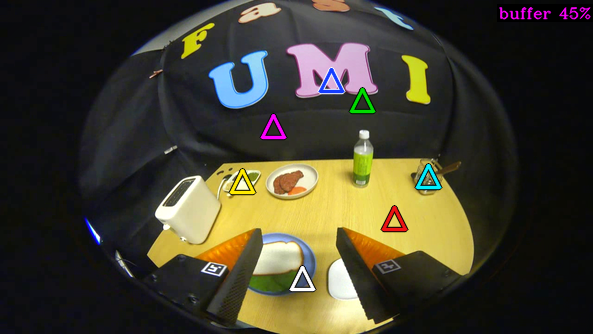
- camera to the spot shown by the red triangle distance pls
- The photo places the spot shown by the red triangle at a depth of 37.1cm.
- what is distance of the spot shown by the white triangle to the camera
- The depth of the spot shown by the white triangle is 26.0cm.
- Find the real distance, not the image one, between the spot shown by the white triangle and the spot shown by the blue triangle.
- The spot shown by the white triangle and the spot shown by the blue triangle are 76.5cm apart.
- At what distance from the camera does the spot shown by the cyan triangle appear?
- The distance between the lens and the spot shown by the cyan triangle is 39.7cm.
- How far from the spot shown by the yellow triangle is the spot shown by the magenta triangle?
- Between the spot shown by the magenta triangle and the spot shown by the yellow triangle, the distance is 32.4cm.
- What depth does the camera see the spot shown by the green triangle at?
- The estimated depth of the spot shown by the green triangle from the camera is 55.4cm.
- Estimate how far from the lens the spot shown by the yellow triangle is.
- Seen from the camera, the spot shown by the yellow triangle lies at a depth of 62.6cm.
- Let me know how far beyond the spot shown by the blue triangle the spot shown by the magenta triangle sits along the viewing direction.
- Behind the spot shown by the blue triangle, at a greater camera distance, sits the spot shown by the magenta triangle, by 17.3cm.
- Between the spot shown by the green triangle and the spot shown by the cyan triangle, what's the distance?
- The distance of the spot shown by the green triangle from the spot shown by the cyan triangle is about 44.5cm.
